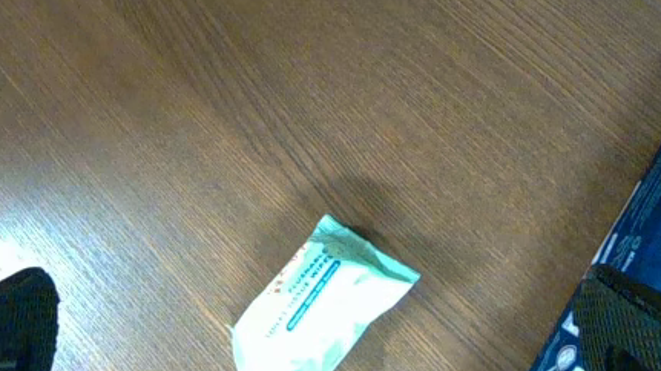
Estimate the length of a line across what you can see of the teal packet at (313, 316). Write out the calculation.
Real size ≈ 6.1 cm
Edges: (272, 282), (350, 347)
Apparent size = √((350 - 272)² + (347 - 282)²) = 102 px
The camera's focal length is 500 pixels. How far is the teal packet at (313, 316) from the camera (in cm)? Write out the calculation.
Distance = focal length × real size / apparent size = 500 × 6.1 / 102 = 29.9 cm
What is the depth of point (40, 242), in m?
0.363
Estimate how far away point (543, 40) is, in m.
0.351
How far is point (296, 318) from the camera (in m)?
0.289
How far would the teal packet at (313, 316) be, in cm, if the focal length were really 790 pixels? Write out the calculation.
Distance = focal length × real size / apparent size = 790 × 6.1 / 102 = 47.2 cm
